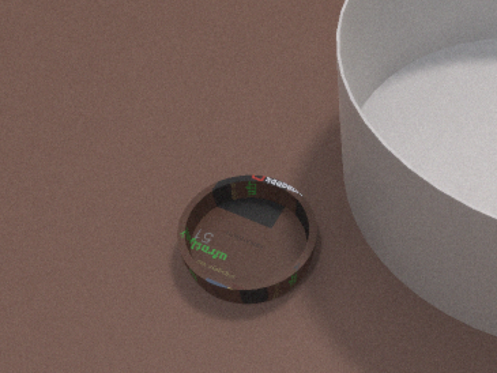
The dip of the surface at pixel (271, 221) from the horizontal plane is 0°.
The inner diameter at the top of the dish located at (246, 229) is 5 cm.
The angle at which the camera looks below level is 51°.
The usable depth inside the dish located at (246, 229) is 1 cm.
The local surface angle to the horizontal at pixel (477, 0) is 86°.
